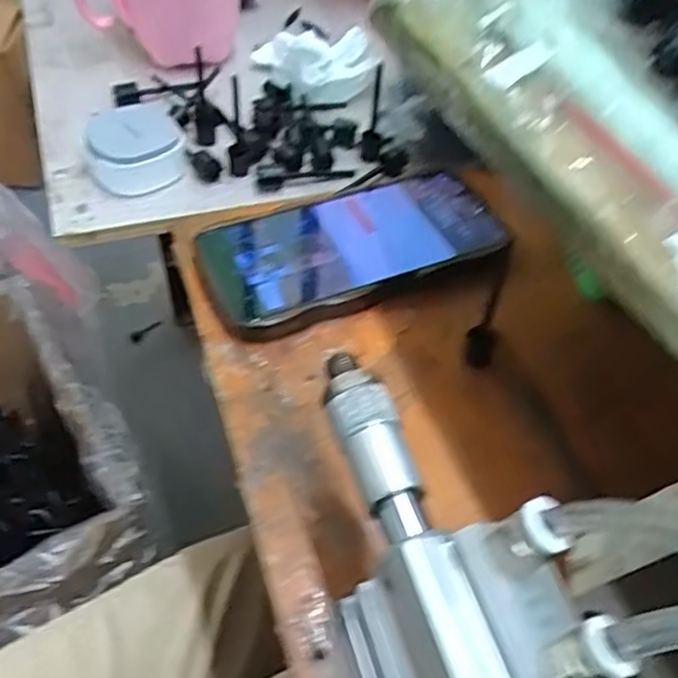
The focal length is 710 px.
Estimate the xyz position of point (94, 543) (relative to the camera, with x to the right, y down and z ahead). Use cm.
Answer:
(-18.8, 15.7, 55.0)

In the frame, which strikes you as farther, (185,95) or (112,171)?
(185,95)

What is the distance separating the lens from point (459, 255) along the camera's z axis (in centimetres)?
38.5

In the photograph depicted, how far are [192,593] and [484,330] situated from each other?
24.7 cm

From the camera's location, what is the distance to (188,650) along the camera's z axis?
1.350 feet

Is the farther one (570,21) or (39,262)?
(39,262)

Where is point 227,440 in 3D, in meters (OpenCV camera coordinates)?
(-0.050, 0.046, 0.321)

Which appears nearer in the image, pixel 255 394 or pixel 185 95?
pixel 255 394

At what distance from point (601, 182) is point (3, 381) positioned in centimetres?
72.2

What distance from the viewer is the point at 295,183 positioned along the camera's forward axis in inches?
17.09

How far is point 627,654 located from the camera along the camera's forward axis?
0.163 meters

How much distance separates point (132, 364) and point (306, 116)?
2.731ft

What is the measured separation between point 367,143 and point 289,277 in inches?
5.62

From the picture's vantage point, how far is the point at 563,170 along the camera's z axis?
23.4cm

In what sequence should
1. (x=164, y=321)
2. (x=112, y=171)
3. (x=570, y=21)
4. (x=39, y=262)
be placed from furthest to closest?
(x=164, y=321) > (x=39, y=262) > (x=112, y=171) > (x=570, y=21)

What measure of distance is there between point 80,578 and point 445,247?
14.76 inches

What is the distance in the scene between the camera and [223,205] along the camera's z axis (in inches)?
16.81

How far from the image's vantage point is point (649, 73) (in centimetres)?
25.3

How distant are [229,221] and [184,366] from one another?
2.815ft

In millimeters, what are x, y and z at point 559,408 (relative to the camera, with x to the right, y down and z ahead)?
(103, 33, 334)

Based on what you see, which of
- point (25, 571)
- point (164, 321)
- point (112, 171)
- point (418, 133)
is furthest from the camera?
point (164, 321)

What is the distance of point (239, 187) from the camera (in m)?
0.436

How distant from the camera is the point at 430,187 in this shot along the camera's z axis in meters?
0.415
